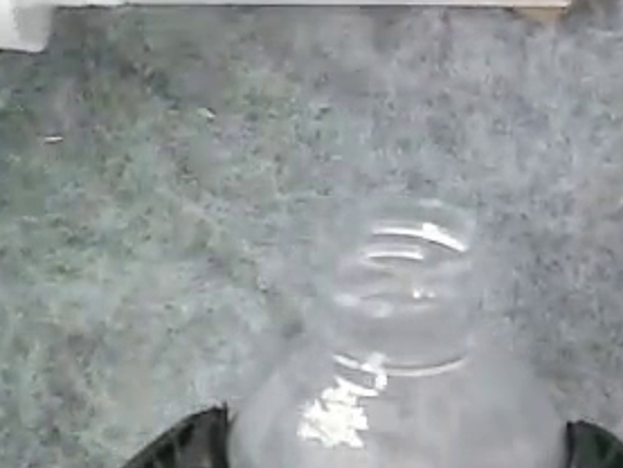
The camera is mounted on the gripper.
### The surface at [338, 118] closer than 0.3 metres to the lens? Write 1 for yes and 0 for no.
1

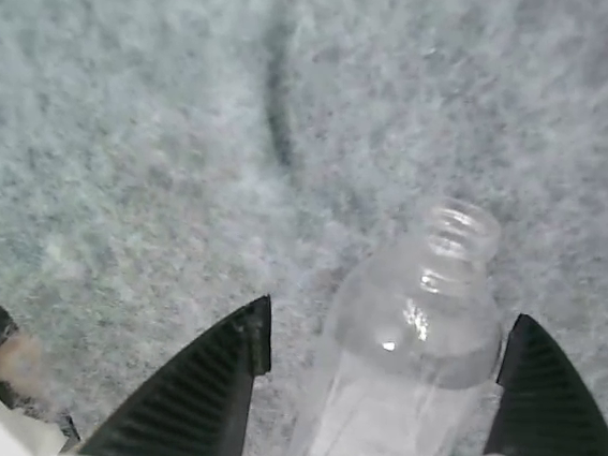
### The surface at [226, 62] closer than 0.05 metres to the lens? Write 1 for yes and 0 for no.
0

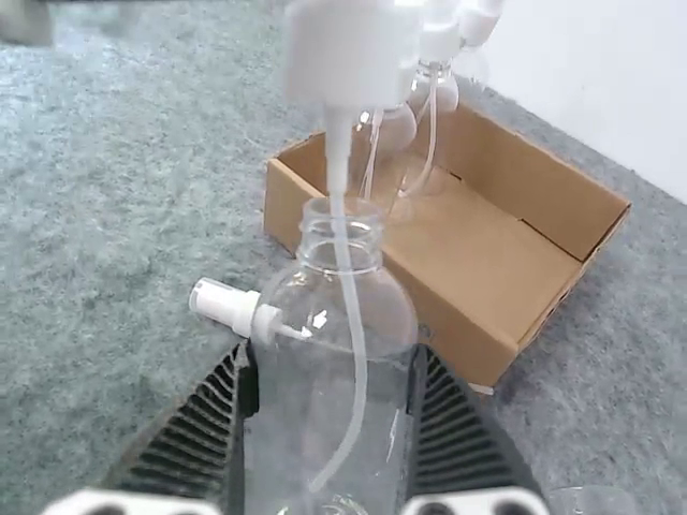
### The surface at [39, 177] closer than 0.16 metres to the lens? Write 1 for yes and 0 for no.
0

